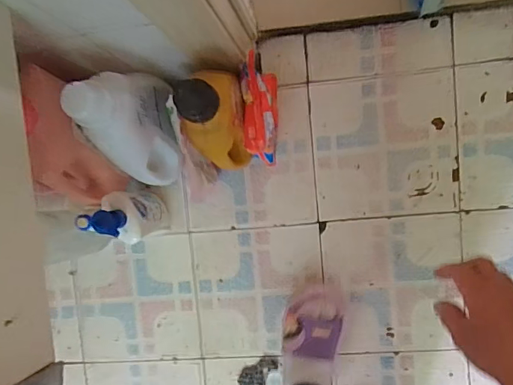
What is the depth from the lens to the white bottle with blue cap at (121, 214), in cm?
75.5
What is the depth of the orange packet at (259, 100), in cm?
75.6
